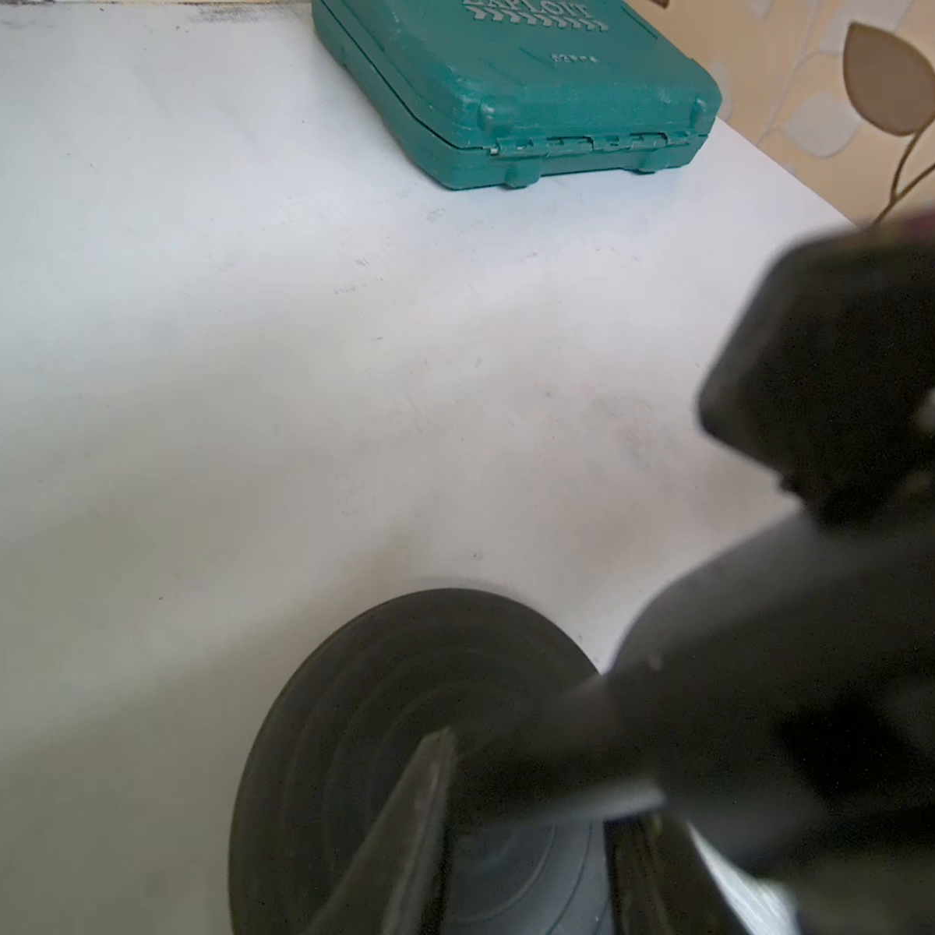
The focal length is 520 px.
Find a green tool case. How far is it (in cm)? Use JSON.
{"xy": [514, 92], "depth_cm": 28.3}
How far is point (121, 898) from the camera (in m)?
0.12
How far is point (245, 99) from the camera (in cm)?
29.5
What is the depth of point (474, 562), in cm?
19.2
